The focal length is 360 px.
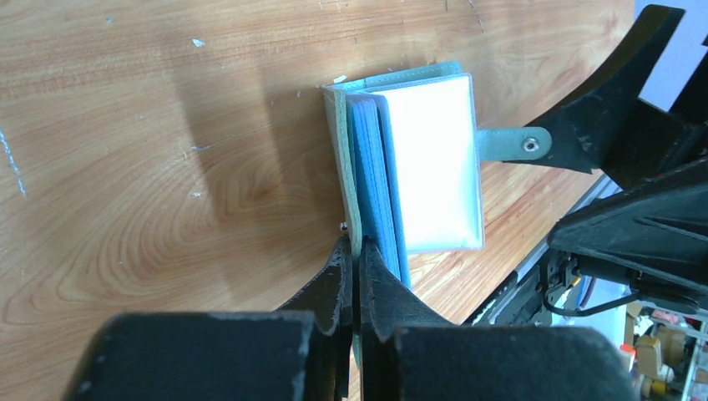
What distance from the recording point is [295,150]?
0.172 meters

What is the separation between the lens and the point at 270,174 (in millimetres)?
166

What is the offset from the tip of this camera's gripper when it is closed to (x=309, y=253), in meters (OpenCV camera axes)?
(-0.025, 0.008, 0.037)

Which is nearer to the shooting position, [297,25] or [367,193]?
[367,193]

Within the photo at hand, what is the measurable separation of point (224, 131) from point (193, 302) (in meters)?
0.072

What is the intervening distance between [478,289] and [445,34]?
0.208 meters

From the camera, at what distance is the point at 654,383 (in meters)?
4.074

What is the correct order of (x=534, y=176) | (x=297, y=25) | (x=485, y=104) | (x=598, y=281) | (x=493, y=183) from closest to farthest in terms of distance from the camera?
(x=297, y=25)
(x=485, y=104)
(x=493, y=183)
(x=534, y=176)
(x=598, y=281)

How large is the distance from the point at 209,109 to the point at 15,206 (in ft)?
0.225

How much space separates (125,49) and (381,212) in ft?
0.342

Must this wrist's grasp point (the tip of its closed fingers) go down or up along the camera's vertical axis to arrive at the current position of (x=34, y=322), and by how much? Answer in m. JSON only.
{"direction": "down", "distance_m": 0.021}

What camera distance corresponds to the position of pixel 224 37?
0.470 ft

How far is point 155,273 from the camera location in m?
0.138

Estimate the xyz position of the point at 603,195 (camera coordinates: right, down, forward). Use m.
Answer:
(0.355, -0.013, 0.523)

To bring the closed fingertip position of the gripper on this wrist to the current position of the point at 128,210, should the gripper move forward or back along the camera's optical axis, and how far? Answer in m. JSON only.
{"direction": "back", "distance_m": 0.020}

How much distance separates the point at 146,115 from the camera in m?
0.129

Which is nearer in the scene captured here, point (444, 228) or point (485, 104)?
point (444, 228)

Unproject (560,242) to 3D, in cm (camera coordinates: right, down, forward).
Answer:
(9.1, 1.8, 16.3)

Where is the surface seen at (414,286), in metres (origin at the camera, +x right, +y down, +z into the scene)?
(0.038, 0.058, 0.251)

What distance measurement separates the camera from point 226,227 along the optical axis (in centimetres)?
15.5

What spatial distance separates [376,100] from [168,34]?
0.265 ft

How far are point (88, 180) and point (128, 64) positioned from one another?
1.65 inches

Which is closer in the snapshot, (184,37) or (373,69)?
(184,37)

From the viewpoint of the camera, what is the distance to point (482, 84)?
0.274 metres

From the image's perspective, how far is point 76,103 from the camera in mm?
115

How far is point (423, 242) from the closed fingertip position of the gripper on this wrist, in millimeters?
48

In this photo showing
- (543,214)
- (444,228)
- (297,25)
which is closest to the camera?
(297,25)
